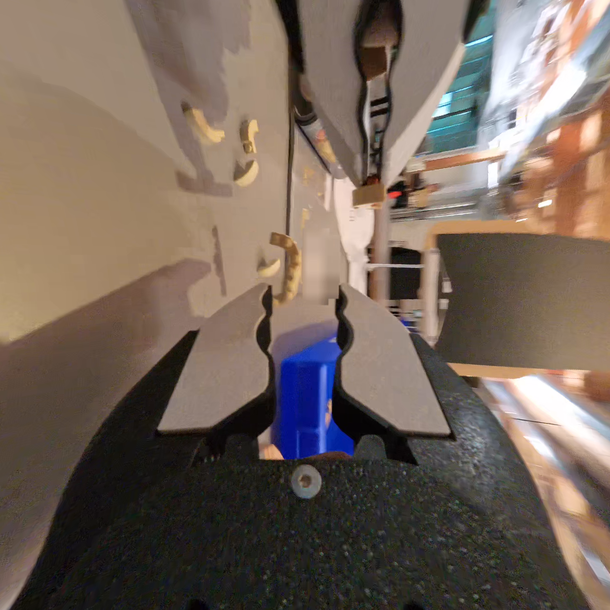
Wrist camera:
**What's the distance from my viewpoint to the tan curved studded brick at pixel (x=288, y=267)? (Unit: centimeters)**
15.4 centimeters

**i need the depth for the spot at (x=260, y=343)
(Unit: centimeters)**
9.5 centimeters

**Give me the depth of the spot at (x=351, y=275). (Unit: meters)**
0.529 meters

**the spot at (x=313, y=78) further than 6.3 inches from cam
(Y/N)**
N

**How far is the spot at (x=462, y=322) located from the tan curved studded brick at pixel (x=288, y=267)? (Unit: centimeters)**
53.6 centimeters

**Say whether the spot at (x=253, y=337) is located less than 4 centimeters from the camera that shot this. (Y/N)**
N

